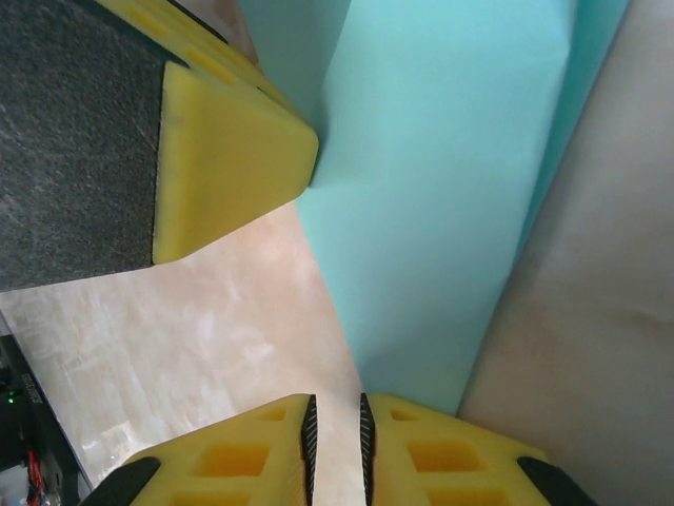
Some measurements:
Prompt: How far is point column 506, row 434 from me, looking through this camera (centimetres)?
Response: About 7.5cm

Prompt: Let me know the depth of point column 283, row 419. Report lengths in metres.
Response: About 0.077m

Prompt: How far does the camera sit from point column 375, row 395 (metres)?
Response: About 0.087m

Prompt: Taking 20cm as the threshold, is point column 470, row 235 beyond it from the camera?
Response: No

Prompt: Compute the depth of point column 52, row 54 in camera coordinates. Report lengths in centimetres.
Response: About 5.3cm

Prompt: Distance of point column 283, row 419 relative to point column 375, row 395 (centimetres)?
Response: About 2.1cm

